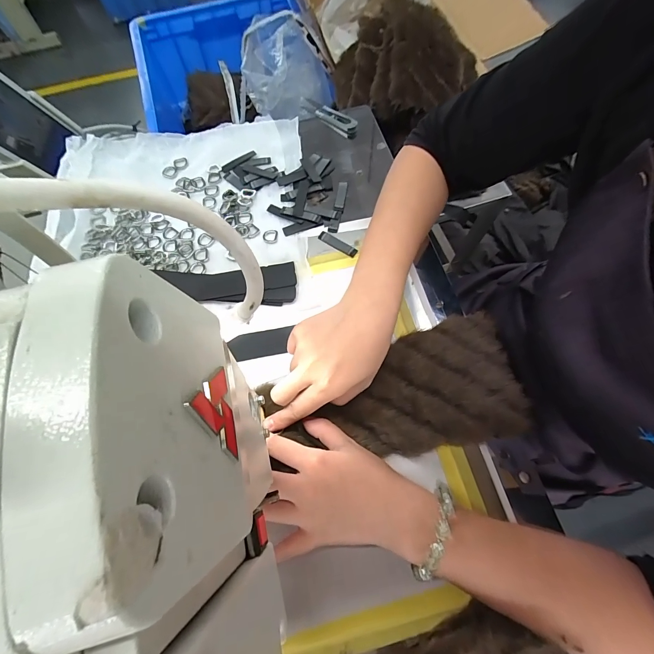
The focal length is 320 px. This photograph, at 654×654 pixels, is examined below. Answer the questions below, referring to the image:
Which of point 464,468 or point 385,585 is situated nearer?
point 385,585

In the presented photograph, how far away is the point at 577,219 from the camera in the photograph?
0.28m

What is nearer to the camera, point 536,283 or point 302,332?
point 302,332

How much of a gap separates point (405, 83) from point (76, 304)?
0.57 metres

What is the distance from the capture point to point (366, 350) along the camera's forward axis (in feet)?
0.90

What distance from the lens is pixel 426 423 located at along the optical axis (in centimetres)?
29.9

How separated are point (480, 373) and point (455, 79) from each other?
0.48 meters

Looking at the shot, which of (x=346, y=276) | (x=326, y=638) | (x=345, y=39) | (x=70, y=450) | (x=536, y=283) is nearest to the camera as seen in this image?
(x=70, y=450)

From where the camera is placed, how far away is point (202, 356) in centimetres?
12.7

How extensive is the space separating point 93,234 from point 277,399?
0.32m

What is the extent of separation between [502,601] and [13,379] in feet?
0.99

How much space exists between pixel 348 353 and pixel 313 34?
55.6 centimetres

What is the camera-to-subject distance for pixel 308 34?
52.9cm

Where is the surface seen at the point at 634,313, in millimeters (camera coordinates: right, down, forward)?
(198, -9, 208)

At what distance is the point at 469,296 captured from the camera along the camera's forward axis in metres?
0.52

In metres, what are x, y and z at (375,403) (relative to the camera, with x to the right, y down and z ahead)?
(0.046, 0.074, 0.309)

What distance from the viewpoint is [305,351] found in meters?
0.28

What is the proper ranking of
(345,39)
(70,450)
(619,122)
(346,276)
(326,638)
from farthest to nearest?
(345,39) → (346,276) → (326,638) → (619,122) → (70,450)

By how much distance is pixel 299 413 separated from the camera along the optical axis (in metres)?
0.28

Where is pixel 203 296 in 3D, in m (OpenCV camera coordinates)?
(-0.135, -0.034, 0.354)

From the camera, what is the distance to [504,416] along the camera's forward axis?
29.7 centimetres

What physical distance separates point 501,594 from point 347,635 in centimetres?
12.5
